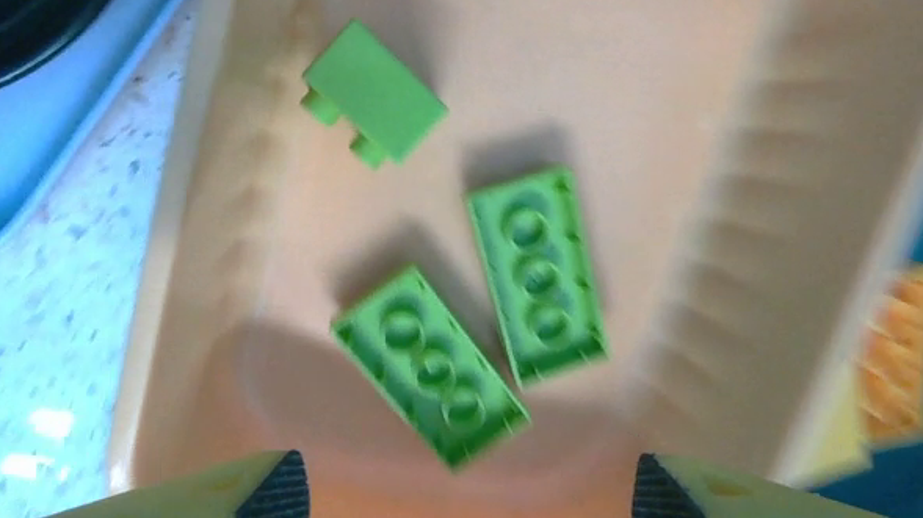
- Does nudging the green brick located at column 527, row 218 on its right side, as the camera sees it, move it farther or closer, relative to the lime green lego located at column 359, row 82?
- Closer.
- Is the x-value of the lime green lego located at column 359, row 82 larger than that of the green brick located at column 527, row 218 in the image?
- No.
